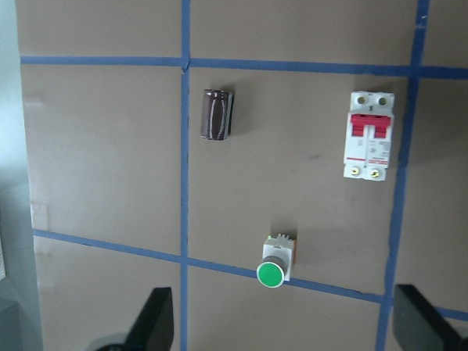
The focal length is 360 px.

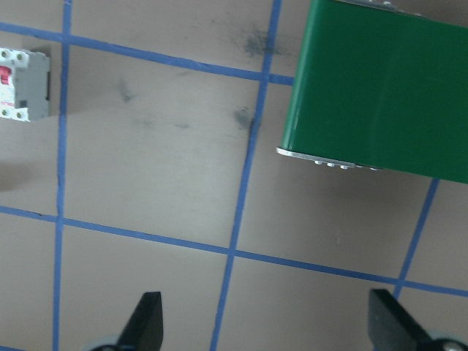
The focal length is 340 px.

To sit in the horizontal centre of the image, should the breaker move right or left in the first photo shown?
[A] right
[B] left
B
